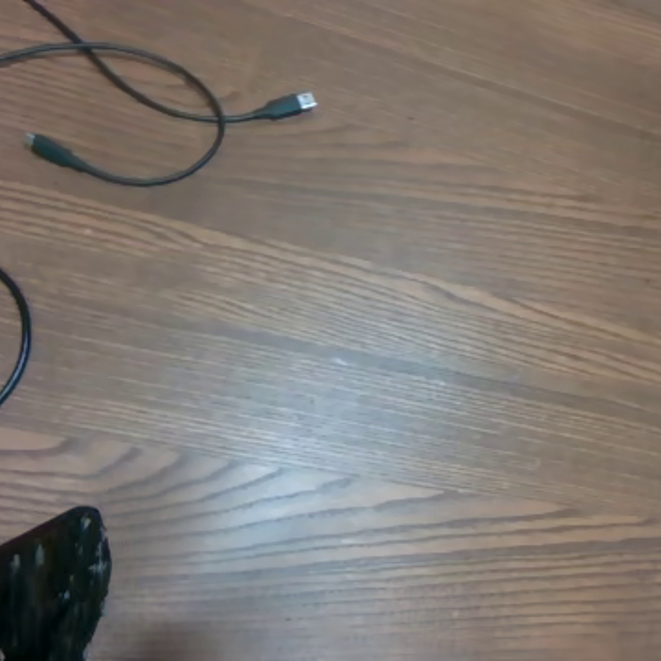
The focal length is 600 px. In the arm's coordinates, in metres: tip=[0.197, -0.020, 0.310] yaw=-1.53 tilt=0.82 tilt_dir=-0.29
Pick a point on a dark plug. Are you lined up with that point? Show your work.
Dark plug: pixel (44, 145)
Where the gripper would land if lowered vertically: (240, 523)
Gap right in the image: about -0.153 m
Gap up in the image: about 0.245 m
Image right, in the arm's axes = (cos(yaw), sin(yaw)) = (cos(-1.53), sin(-1.53)) = (0.041, -0.999)
Image up, in the arm's axes = (-sin(yaw), cos(yaw)) = (0.999, 0.041)
Move = gap right * image right + gap up * image up = -0.153 * (0.041, -0.999) + 0.245 * (0.999, 0.041) = (0.238, 0.163) m
Goal = tip + move = (0.197, -0.020) + (0.238, 0.163) = (0.435, 0.143) m
Distance to move = sqrt(0.238^2 + 0.163^2) = 0.288 m
Lined up (within 0.02 m)? 0.288 >= 0.02, so no
